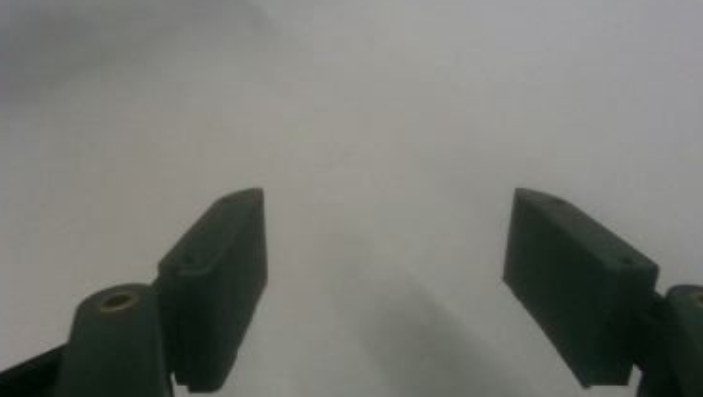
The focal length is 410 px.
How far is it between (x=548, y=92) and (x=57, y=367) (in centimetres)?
21.3

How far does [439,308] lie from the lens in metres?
0.139

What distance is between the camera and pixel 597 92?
0.652ft

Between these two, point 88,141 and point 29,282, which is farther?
point 88,141

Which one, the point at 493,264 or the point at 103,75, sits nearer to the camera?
the point at 493,264

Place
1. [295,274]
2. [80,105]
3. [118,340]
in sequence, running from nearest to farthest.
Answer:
[118,340] → [295,274] → [80,105]

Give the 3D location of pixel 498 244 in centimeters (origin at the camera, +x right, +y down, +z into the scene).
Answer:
(5.4, 1.7, 15.3)

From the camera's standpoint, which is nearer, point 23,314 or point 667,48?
point 23,314

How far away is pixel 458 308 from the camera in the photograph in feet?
0.456

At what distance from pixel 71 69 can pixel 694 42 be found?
354mm

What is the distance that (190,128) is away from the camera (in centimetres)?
20.6

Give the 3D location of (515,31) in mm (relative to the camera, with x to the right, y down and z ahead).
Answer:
(95, -97, 235)

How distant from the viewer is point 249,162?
188mm

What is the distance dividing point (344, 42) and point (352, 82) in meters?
0.039

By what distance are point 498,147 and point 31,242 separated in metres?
0.203

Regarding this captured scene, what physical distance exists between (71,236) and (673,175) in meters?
0.248

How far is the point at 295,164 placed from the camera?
0.185 metres

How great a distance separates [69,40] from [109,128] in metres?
0.108

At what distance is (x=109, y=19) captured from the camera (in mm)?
282

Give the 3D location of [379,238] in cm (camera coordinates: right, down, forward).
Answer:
(1.1, 1.5, 15.8)

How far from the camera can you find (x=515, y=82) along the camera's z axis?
0.683 feet

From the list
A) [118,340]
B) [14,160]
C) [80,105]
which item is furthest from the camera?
[80,105]

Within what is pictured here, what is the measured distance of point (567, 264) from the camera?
7.9 centimetres
